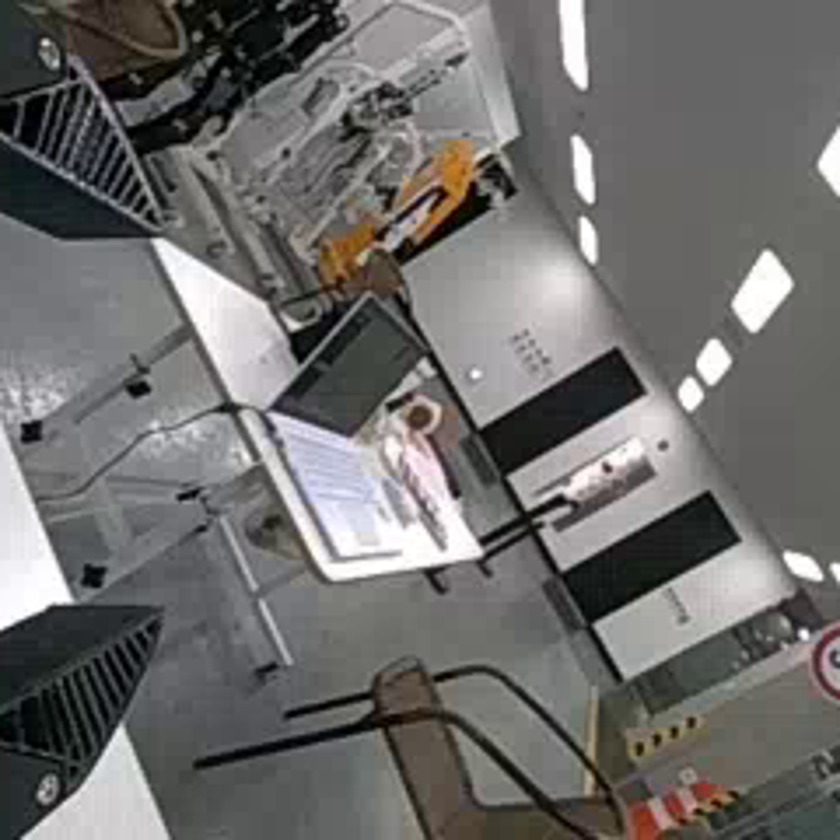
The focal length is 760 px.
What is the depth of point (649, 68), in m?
4.628
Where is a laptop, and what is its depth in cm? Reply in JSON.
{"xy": [369, 355], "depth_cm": 124.3}
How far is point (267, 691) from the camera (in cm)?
215.2
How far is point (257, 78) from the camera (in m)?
3.248
